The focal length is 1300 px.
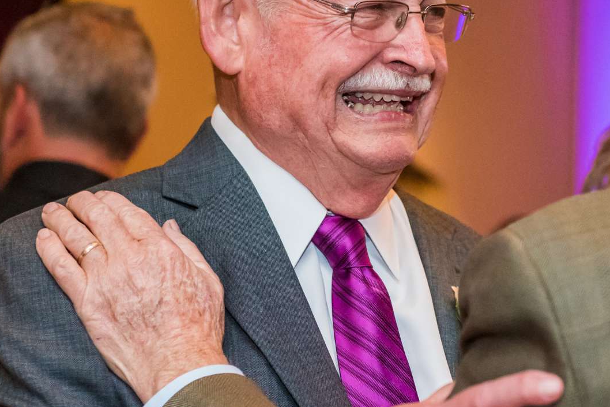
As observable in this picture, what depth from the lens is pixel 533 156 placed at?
18.6 feet

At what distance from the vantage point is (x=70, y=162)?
116 inches

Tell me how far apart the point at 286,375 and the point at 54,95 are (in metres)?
1.58

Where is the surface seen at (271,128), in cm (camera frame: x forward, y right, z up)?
(191, -5, 11)

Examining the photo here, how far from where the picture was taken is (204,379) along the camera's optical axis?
1.55m

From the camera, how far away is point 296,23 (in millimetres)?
1882

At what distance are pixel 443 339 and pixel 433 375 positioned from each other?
76mm

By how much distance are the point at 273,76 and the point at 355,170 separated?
0.18 metres

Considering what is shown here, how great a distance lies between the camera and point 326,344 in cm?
177

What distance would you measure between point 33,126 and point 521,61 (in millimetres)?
3057

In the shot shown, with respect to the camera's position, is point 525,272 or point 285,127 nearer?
point 525,272

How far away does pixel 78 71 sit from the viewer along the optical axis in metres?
3.08

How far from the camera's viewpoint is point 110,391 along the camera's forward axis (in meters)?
1.62

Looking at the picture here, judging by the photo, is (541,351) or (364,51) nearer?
(541,351)

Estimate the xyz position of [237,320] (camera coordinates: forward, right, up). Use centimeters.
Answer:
(172, -9, -15)

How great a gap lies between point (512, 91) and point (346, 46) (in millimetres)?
3945

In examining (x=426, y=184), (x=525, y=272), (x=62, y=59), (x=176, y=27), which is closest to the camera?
(x=525, y=272)

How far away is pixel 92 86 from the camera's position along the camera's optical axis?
10.1 ft

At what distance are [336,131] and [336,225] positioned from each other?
140mm

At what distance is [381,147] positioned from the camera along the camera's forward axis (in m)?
1.86

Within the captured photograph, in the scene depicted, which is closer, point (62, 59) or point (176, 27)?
point (62, 59)

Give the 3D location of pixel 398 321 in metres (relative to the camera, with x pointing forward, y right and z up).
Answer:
(1.90, 0.14, -0.17)

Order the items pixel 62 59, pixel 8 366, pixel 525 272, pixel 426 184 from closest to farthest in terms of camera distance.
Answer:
pixel 525 272 → pixel 8 366 → pixel 62 59 → pixel 426 184
